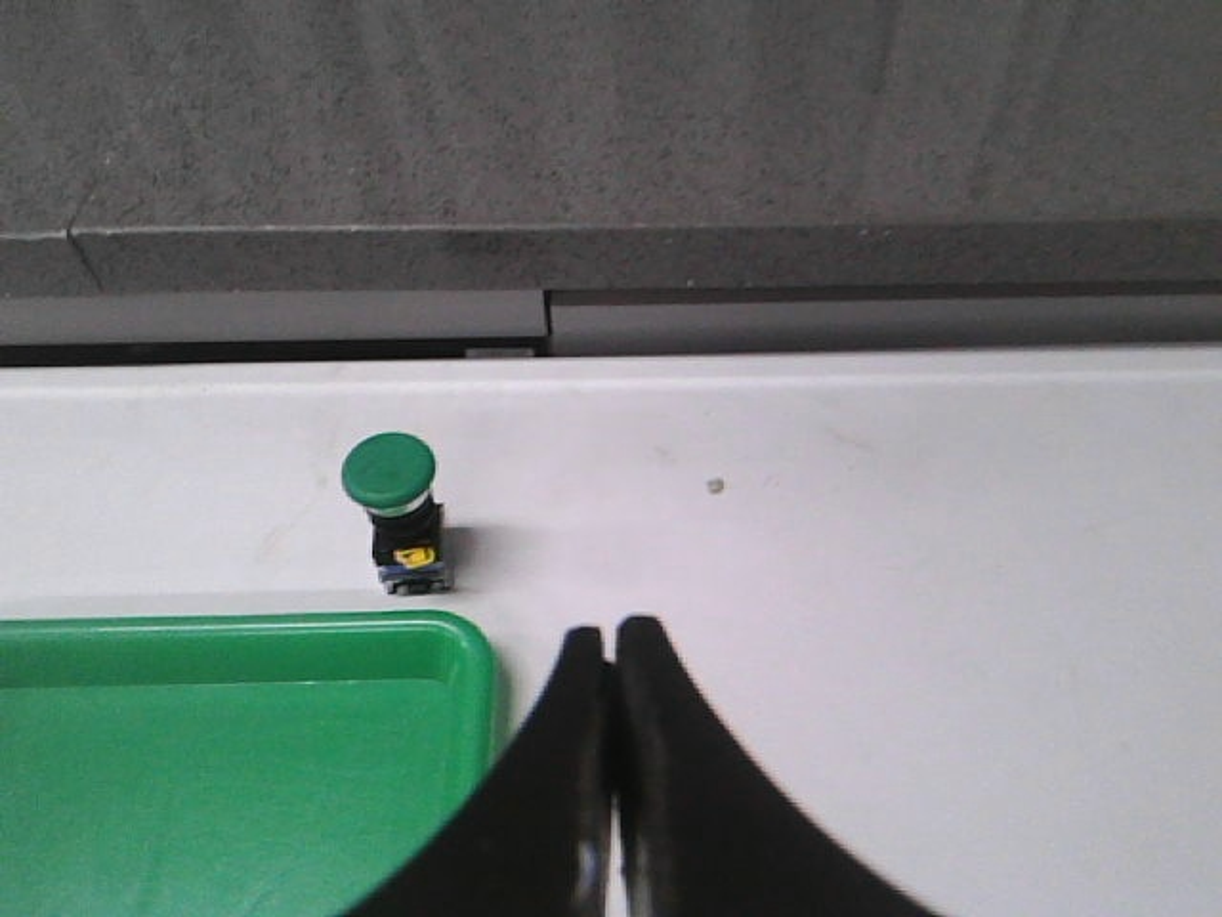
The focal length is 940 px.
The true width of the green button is 4 cm.
